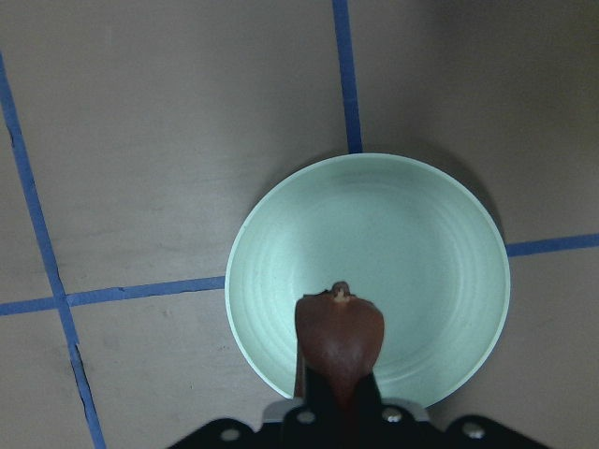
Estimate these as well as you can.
Work out whether the surface at column 37, row 200 or the bun at column 339, row 335 is the more distant one.
surface at column 37, row 200
what depth is the surface at column 160, row 152 at
I need it in cm. Round it. Leave out the unit.
31
Is the surface at column 434, row 132 nearer than 20 cm to the camera or not?
no
What's the spatial distance between the bun at column 339, row 335 and the surface at column 37, row 200 (cm)? Round it. Leave out the unit.
27
For this image, determine the depth of the surface at column 564, row 377. I need it in cm. Round it. Leave out the unit.
34
Let me know the depth of the surface at column 513, row 268. I need it in cm. Round it. Leave out the unit.
32
Depth of the surface at column 572, row 345 from the viewer (cm)? Round it. Leave out the unit.
33
